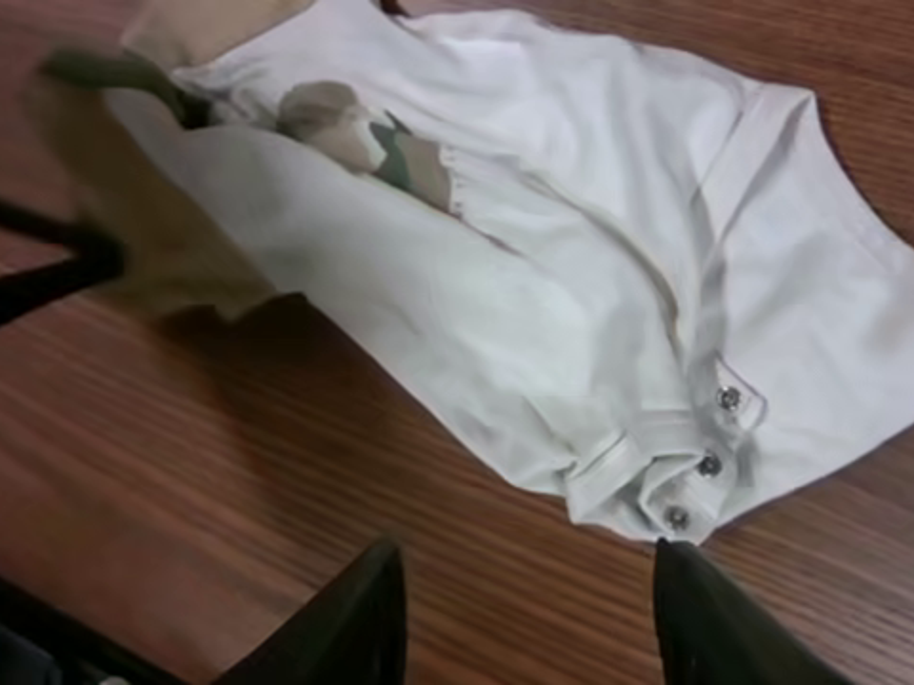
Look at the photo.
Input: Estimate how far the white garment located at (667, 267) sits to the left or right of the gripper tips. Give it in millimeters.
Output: Around 46 mm right.
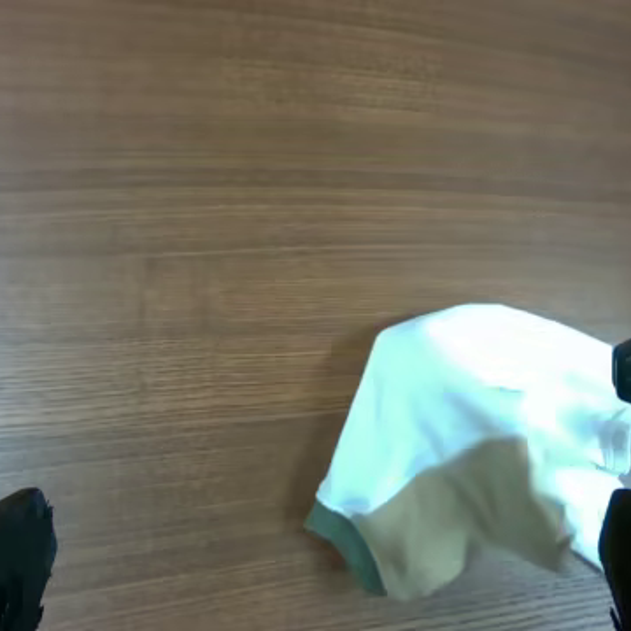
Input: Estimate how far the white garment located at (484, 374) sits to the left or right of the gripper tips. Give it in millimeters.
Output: Around 99 mm right.
